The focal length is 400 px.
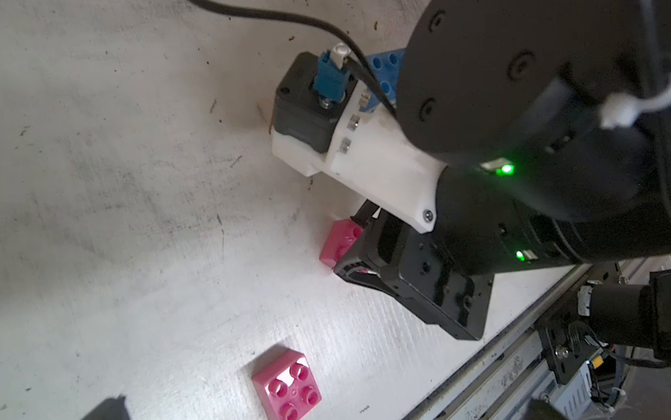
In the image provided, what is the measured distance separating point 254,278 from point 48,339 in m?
0.113

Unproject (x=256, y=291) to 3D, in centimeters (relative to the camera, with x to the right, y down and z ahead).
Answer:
(-5.3, 5.0, 26.0)

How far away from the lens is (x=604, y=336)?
1.476 feet

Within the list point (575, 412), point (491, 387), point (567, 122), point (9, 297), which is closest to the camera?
point (567, 122)

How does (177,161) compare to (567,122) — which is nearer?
(567,122)

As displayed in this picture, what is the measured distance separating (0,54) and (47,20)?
0.030m

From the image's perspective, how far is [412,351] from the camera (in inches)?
13.01

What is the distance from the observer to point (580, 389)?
0.453 meters

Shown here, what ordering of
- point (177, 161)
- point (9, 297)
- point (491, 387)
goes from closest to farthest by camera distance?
1. point (9, 297)
2. point (177, 161)
3. point (491, 387)

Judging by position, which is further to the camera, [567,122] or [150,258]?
[150,258]

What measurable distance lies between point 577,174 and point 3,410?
255 mm

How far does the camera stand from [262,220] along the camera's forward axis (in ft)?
0.877

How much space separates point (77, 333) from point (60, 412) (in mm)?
36

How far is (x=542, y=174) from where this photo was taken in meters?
0.113

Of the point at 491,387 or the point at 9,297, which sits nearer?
the point at 9,297

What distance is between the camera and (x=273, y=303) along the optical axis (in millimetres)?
266

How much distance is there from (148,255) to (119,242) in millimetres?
17

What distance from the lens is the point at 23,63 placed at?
0.201 metres

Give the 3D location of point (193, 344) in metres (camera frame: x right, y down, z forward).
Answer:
(-0.085, 0.075, 0.234)

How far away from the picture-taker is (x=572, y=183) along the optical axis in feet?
0.373

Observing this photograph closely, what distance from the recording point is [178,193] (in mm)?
238

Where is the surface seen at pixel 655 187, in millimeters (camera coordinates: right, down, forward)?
(89, -6, 112)

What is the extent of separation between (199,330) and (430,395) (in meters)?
0.209
